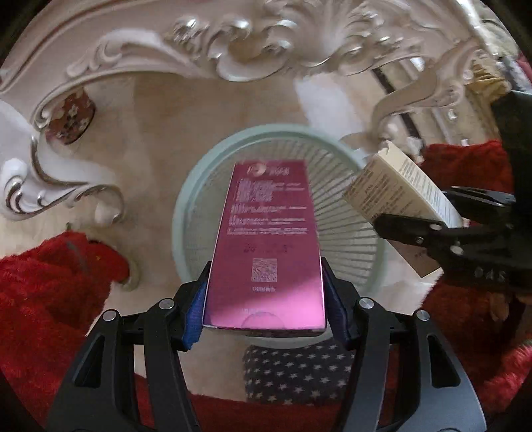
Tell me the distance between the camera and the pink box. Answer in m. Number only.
0.088
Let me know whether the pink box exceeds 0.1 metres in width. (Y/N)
N
